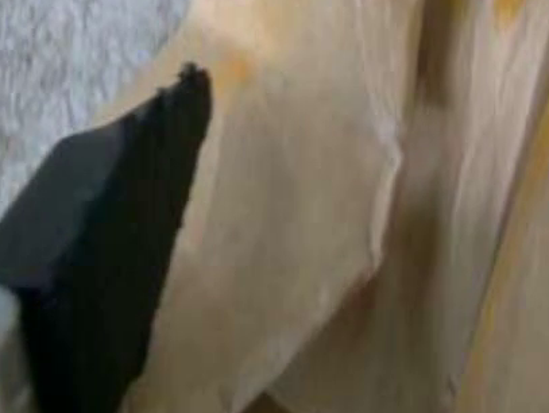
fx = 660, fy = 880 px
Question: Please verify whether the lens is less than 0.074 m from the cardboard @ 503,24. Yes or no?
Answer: No.

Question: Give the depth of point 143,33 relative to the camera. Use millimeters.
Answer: Approx. 171 mm.

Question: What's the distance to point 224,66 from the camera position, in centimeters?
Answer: Approx. 15.0 cm.

